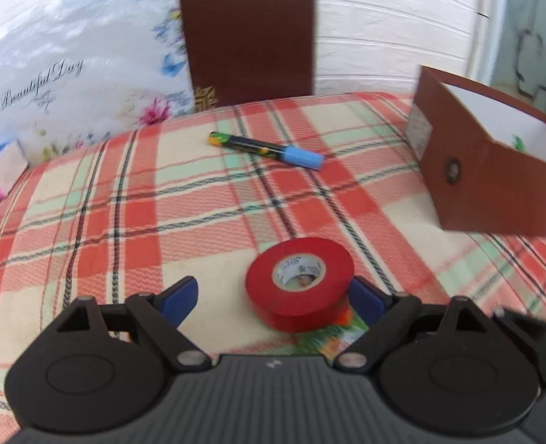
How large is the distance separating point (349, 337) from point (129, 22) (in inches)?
17.46

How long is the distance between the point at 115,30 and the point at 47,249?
0.30 metres

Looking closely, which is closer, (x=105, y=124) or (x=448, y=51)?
(x=105, y=124)

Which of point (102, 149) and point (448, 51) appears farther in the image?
point (448, 51)

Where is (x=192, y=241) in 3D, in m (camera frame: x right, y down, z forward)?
(-0.068, 0.016, 0.223)

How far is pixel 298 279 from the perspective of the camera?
17.3cm

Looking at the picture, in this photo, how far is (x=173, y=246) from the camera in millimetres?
219

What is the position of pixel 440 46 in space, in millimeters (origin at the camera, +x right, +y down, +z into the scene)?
(398, -410, 451)

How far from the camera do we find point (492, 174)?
16.7 centimetres

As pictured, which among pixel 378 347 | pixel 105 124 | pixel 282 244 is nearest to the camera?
pixel 378 347

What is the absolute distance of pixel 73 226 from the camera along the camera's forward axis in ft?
0.75

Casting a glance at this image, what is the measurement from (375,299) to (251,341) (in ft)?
0.31

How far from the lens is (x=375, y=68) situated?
0.46 metres

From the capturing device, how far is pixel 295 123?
348 millimetres

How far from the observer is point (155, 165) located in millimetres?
292

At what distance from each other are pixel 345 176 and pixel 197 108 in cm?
26.4

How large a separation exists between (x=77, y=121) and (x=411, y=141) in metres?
0.49

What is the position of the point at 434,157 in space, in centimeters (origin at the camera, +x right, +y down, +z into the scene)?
(17.4, -6.9, 25.0)

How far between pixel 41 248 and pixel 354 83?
1.884 feet

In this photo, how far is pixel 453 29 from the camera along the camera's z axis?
1.376 feet

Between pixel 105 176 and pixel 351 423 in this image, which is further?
pixel 105 176

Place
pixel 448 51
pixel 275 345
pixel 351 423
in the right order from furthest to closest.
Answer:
pixel 448 51
pixel 275 345
pixel 351 423

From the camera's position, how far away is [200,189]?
0.27 m
